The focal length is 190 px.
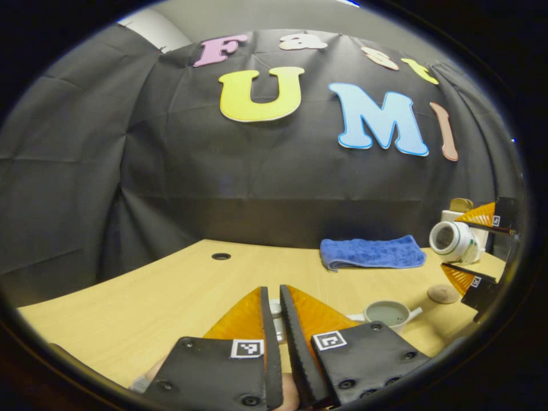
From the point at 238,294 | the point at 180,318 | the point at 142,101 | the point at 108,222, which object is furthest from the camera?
the point at 142,101

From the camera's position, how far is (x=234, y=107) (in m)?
0.581

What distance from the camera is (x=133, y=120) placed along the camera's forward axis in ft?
1.831

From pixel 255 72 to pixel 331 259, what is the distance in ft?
2.856

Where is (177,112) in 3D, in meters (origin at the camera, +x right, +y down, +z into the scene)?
(-0.391, -0.453, 0.586)

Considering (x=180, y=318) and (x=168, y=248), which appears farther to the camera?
(x=168, y=248)

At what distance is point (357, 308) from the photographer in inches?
10.00

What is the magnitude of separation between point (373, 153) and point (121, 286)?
0.817 metres

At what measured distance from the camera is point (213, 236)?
67.1 cm

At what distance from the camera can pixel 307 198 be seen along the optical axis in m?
0.590

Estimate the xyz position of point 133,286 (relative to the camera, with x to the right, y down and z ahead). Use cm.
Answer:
(-27.5, 18.9, 24.7)

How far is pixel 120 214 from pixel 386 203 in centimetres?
105.6

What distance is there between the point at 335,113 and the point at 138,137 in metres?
0.814

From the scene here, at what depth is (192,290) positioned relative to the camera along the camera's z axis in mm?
295

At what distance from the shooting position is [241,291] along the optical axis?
32.1cm

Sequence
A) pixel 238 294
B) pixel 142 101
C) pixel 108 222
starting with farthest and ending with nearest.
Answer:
pixel 142 101 → pixel 108 222 → pixel 238 294

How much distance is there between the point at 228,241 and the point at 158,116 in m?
0.687

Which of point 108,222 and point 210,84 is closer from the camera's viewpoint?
point 108,222

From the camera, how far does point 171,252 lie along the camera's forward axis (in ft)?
2.184

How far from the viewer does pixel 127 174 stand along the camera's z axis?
57.6 cm

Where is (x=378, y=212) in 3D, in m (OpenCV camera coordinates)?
(0.364, 0.024, 0.556)

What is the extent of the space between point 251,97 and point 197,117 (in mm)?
228

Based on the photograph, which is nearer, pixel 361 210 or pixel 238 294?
pixel 238 294
